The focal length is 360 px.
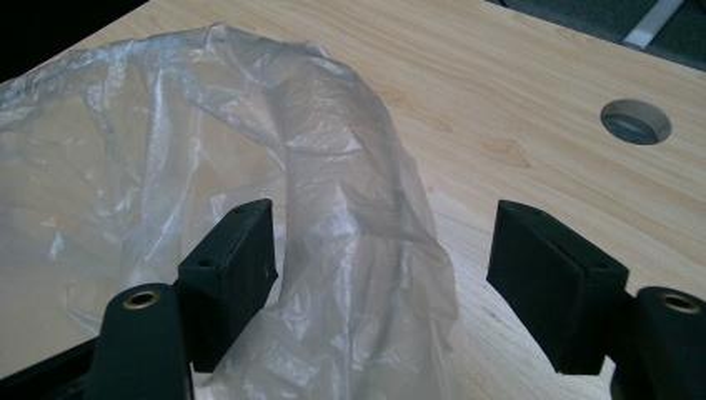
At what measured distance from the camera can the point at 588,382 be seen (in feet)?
0.657

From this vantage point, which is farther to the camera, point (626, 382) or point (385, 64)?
point (385, 64)

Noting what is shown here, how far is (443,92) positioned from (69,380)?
1.062ft

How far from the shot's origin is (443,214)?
0.264m

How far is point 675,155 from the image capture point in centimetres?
26.8

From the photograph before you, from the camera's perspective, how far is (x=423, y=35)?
14.69 inches

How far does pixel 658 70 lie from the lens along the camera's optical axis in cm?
31.4

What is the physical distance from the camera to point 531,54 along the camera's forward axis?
34.2cm

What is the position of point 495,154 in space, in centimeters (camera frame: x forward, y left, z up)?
(28.6, -11.3, 3.6)

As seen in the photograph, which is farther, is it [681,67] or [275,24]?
[275,24]

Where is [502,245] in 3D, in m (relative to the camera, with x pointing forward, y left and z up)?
(0.094, -0.039, -0.012)

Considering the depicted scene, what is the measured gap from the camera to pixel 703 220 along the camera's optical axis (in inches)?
9.47

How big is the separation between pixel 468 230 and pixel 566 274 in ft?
0.622

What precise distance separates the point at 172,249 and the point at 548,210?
24.8 cm

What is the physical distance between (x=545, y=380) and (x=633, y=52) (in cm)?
30.7

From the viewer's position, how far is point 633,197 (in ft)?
0.834

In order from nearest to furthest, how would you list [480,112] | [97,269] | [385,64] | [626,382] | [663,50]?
[626,382]
[97,269]
[480,112]
[385,64]
[663,50]
